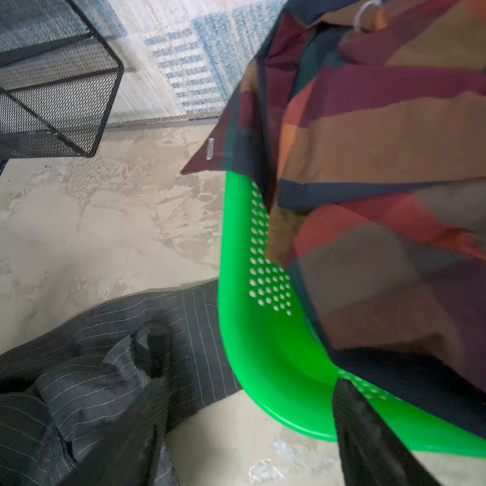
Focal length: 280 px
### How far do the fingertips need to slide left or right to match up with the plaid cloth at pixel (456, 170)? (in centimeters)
9.1 cm right

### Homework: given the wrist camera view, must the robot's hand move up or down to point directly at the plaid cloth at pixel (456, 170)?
up

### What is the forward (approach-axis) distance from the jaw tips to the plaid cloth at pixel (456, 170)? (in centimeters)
approx. 5.7 cm

